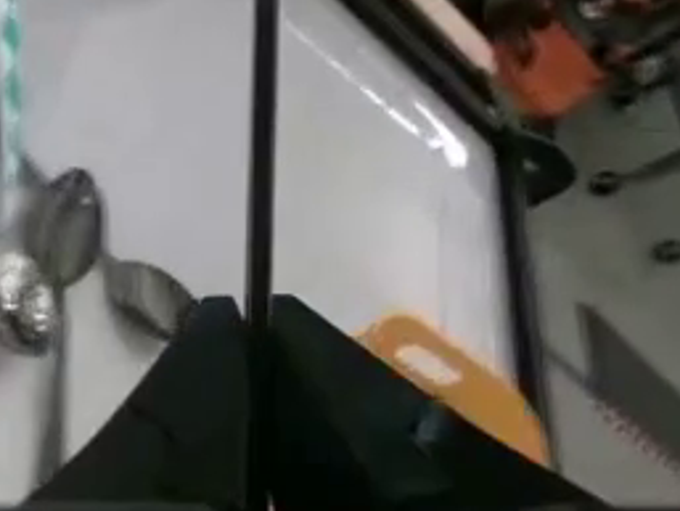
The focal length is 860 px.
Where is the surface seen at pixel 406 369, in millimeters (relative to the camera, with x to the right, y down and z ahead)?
(33, 61, 486)

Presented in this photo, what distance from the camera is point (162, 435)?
0.068m

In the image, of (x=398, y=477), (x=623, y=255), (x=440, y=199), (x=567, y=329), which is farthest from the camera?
(x=623, y=255)

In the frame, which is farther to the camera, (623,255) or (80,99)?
(623,255)

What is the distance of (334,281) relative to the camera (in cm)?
55.8

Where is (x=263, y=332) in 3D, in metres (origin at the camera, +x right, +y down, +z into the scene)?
(-0.009, 0.008, 0.094)

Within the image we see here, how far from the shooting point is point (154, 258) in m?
0.436

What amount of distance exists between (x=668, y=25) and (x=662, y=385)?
55.43 inches

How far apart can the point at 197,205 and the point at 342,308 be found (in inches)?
4.89

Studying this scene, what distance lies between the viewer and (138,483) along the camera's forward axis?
2.36 inches

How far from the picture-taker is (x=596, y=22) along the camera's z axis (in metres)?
3.396

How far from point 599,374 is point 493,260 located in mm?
2655

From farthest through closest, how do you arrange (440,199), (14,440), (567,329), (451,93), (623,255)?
(623,255), (567,329), (451,93), (440,199), (14,440)

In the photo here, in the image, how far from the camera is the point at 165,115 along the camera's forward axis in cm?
48.5

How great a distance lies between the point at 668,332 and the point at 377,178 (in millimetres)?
3567

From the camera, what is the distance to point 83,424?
0.361 m

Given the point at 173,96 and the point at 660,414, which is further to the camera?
the point at 660,414

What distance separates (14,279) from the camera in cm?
35.1

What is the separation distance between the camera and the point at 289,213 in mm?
547

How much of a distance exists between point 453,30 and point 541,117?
279.2 centimetres

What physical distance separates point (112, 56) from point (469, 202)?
0.384m

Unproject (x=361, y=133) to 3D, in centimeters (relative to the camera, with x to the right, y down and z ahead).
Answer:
(1.4, -9.3, 66.1)

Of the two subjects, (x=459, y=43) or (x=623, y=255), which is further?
(x=623, y=255)
